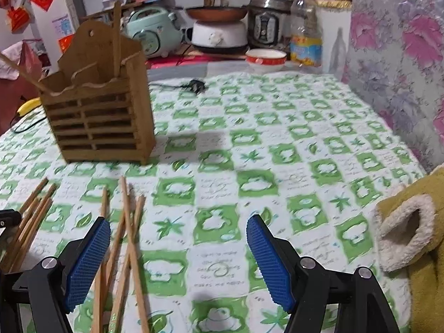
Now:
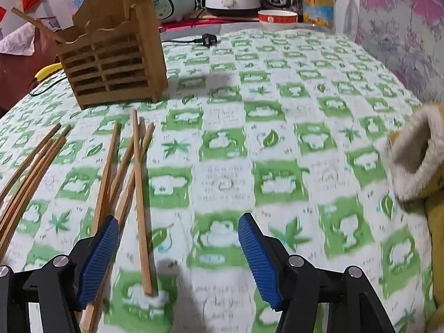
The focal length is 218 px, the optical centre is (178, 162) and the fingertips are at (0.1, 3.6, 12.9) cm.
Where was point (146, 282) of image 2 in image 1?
out of view
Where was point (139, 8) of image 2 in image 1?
[130, 63]
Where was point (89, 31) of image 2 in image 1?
[76, 85]
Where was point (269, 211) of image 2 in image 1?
[262, 296]
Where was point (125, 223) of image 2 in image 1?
[124, 308]
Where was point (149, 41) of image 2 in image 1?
[138, 98]
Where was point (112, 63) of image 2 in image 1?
[99, 121]
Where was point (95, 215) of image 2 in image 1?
[95, 299]
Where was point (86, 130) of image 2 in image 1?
[73, 193]
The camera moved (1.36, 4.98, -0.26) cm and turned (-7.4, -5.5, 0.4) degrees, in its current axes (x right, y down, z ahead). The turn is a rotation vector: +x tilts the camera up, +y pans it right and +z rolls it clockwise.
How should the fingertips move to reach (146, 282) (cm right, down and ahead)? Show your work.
In image 1: out of view, so can't triangulate
Depth ~ 12.1 cm
Right of the camera ~ -2.0 cm
Down from the camera ~ 7.6 cm
From the fingertips = (right, down, depth) - fingertips = (-2.0, 7.6, 12.1) - (0.1, 3.6, 12.9) = (-2.1, 4.0, -0.8) cm
If I closed now, would that point be between the fingertips? no
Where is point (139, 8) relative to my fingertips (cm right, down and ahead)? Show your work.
In image 1: (130, 63)
Lens distortion: too large to triangulate
Depth ~ 21.3 cm
Right of the camera ~ -4.8 cm
Down from the camera ~ -18.6 cm
From the fingertips = (right, down, depth) - fingertips = (-4.8, -18.6, 21.3) - (0.1, 3.6, 12.9) = (-4.9, -22.2, 8.4) cm
If I closed now, would that point be between the fingertips? no
